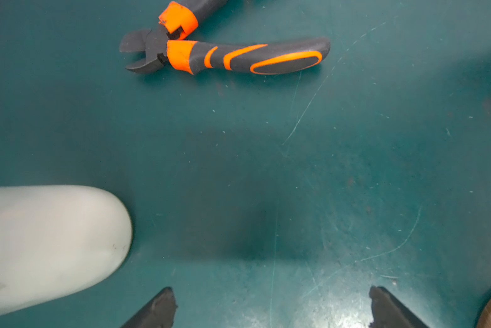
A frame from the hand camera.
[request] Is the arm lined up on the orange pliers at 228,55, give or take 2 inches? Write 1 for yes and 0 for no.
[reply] 0
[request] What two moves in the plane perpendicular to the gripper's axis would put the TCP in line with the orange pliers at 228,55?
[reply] left 29 millimeters, up 96 millimeters
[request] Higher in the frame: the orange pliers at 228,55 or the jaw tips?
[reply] the orange pliers at 228,55
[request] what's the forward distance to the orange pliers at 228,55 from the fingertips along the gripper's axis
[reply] roughly 111 millimeters
